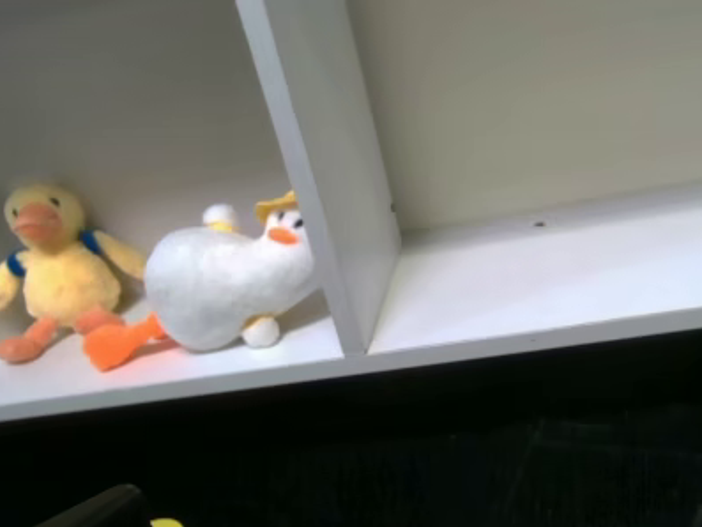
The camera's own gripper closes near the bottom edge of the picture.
### The gripper must shift which way to line up with the white divider @ 326,177, left or right?
Looks like left.

### Report the distance the yellow plush @ 46,266 lies ahead of the fingertips along the gripper's heading.
Around 31.4 cm forward.

### If you want to line up with the yellow plush @ 46,266, is it a left or a right move?
Confirmed: left.

### From where this photo was taken, how far away is the white divider @ 326,177?
It's roughly 29.4 cm from the lens.

